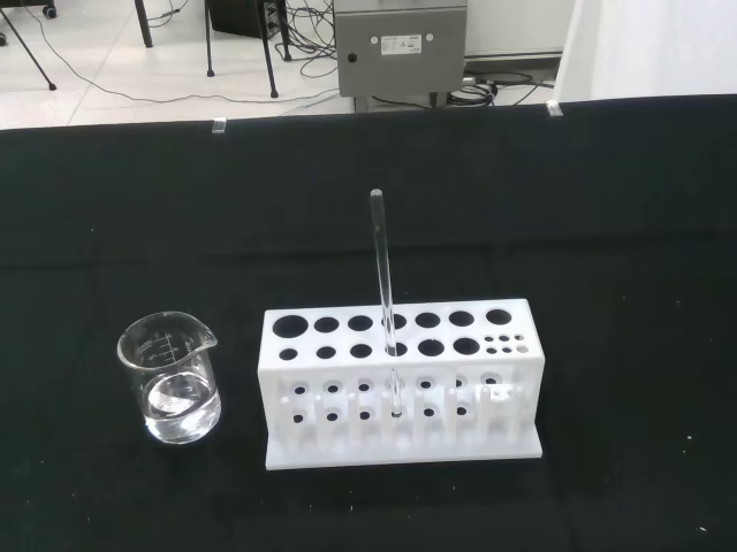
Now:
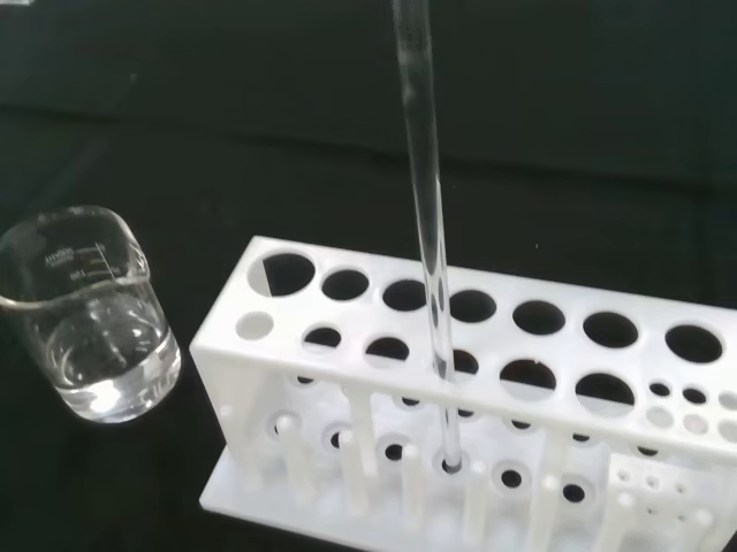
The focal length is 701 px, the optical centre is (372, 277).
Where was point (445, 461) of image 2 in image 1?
[393, 412]
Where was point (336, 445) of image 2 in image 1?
[330, 421]
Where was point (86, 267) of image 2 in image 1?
[158, 350]
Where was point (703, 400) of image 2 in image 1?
[508, 339]
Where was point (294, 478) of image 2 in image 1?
[320, 434]
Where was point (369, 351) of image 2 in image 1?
[351, 352]
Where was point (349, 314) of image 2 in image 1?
[335, 338]
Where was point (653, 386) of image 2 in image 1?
[486, 338]
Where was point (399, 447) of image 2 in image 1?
[365, 413]
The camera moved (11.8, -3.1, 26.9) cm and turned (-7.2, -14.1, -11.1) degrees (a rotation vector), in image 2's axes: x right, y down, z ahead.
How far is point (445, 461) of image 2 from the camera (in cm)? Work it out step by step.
Same point in image 1: (393, 412)
Lens distortion: small
Without the rotation = (393, 412) rotated by (7.2, 14.1, 11.1) degrees = (549, 344)
Disparity in y = 344 - 461 = -117 px
Pixels from centre = 344 - 277 = 67 px
Depth = (focal length * move down - pixels from centre * move ahead) / disparity = (701 * (-3.1) - 67 * 26.9) / (-117) = (-2173.1 - 1802.3) / (-117) = -3975.4 / (-117) = 34.0 cm
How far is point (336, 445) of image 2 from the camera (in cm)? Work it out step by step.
Same point in image 1: (330, 421)
Lens distortion: small
Without the rotation = (330, 421) rotated by (7.2, 14.1, 11.1) degrees = (484, 338)
Disparity in x = 484 - 336 = 148 px
Pixels from centre = 484 - 372 = 112 px
Depth = (focal length * move right - pixels from centre * move ahead) / disparity = (701 * 11.8 - 112 * 26.9) / 148 = (8271.8 - 3012.8) / 148 = 5259 / 148 = 35.5 cm
